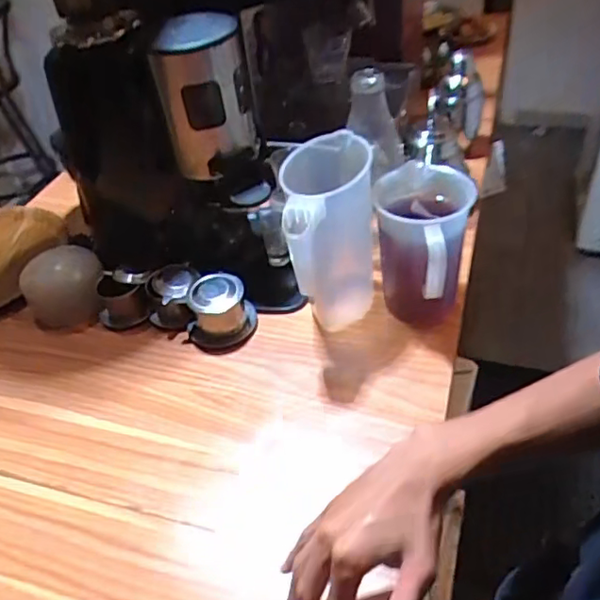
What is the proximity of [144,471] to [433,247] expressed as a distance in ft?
1.313

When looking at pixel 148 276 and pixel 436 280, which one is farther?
pixel 148 276

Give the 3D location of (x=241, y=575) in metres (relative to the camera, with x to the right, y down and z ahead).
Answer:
(-0.053, 0.253, 0.537)

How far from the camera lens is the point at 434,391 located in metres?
0.675

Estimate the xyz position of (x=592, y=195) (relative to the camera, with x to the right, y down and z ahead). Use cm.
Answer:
(109.2, -38.9, 218.3)

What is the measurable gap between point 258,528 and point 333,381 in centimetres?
19.3

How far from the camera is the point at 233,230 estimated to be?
2.903 feet

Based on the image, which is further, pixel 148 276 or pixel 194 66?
pixel 148 276

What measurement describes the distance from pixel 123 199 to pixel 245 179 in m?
0.196

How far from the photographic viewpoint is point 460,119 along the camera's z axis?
3.301 feet

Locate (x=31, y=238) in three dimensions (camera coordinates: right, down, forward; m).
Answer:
(-0.466, -0.107, 1.017)

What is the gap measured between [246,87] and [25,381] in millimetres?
502

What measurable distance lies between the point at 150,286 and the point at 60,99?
0.859ft

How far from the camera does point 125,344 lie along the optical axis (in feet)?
2.608

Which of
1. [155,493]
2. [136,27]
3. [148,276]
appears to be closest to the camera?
[155,493]

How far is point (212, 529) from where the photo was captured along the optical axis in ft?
1.886

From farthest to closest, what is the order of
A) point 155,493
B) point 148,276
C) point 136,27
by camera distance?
point 148,276
point 136,27
point 155,493

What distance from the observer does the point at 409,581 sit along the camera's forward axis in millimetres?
403

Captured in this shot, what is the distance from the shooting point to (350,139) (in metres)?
0.728

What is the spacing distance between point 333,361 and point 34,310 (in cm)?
42.8

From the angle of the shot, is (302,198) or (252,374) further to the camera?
(252,374)

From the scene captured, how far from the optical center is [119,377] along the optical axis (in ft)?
2.441

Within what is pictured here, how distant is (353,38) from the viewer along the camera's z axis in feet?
3.235
